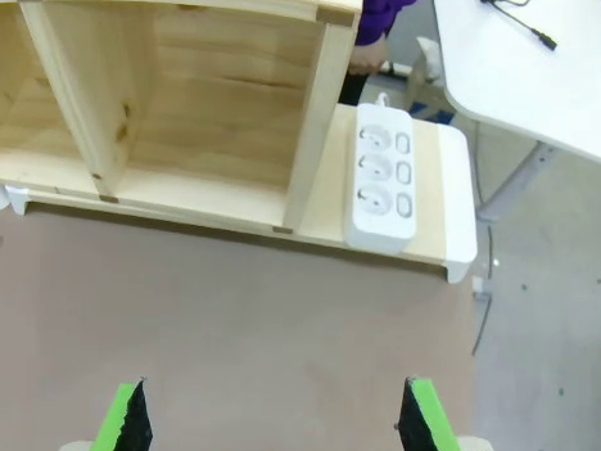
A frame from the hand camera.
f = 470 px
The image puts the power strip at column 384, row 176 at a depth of 0.50m.
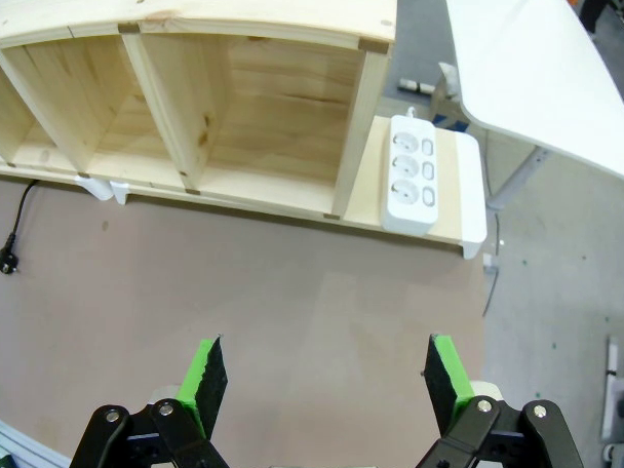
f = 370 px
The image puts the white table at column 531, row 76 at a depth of 0.76m.
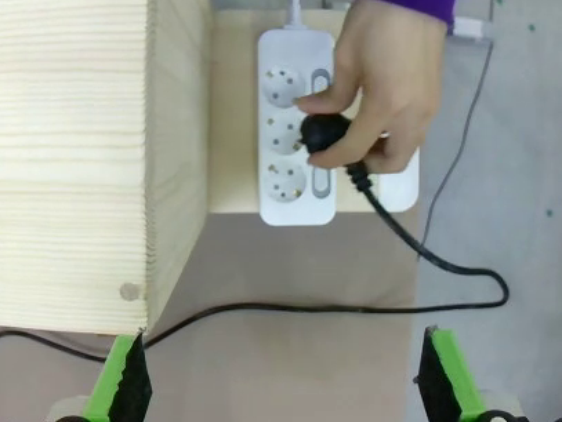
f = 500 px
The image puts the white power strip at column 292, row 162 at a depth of 0.44m.
